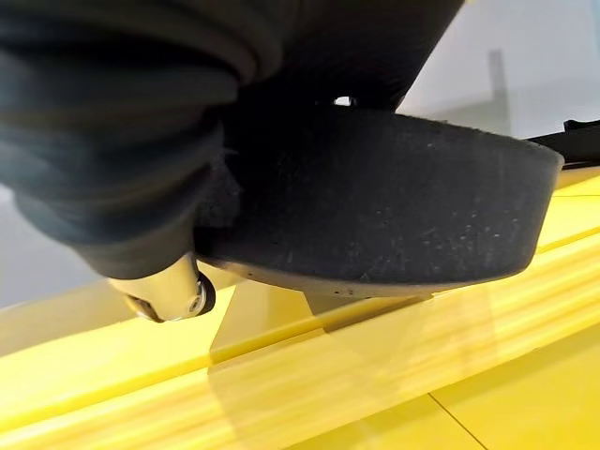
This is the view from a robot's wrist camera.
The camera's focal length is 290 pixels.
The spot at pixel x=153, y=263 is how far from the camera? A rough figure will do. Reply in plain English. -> Maybe 9 centimetres.
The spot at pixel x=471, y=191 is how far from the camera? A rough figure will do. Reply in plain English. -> Maybe 8 centimetres.
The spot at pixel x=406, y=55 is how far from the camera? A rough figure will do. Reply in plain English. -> Maybe 8 centimetres.
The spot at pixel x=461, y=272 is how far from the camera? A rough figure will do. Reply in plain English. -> Maybe 9 centimetres.
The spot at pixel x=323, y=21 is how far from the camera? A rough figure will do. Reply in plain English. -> Maybe 7 centimetres.
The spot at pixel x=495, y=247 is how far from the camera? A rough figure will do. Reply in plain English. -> Maybe 9 centimetres.
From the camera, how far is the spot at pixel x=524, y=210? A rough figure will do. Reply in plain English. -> The depth is 9 centimetres.
